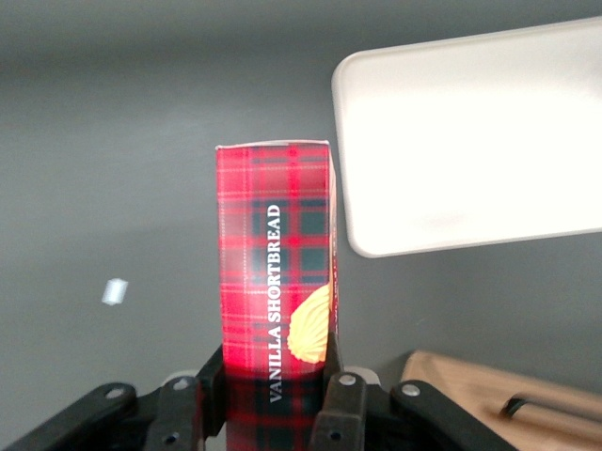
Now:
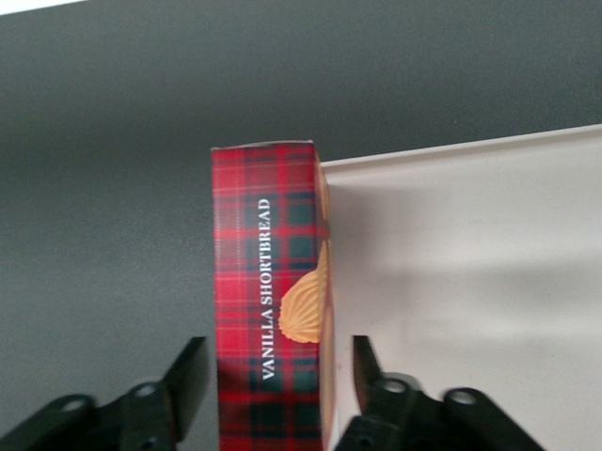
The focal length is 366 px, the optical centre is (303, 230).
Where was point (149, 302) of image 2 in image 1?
[293, 125]
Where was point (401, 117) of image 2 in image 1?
[427, 24]
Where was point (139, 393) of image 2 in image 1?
on the gripper
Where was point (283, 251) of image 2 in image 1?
moved
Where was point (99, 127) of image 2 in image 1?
[258, 24]
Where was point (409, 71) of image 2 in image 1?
out of view
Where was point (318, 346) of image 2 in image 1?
moved
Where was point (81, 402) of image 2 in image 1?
on the gripper
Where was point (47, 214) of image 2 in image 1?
[230, 77]
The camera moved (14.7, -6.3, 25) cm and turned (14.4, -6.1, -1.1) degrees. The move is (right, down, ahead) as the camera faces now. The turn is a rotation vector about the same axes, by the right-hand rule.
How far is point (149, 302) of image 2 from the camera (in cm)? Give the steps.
Match in image 1: (293, 125)
Lens distortion: small
Without the rotation = (293, 125) rotated by (-14.4, 6.1, 1.1) degrees = (333, 220)
Disparity in x = 333 - 149 = 184 px
Pixels from centre = 333 - 303 = 30 px
Depth = (focal length * move right - pixels from centre * move ahead) / disparity = (366 * 14.7 - 30 * 25) / 184 = (5380.2 - 750) / 184 = 4630.2 / 184 = 25.2 cm
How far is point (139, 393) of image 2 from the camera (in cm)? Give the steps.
Match in image 1: it moves with the camera, so can't triangulate
Estimated depth ~ 11.0 cm
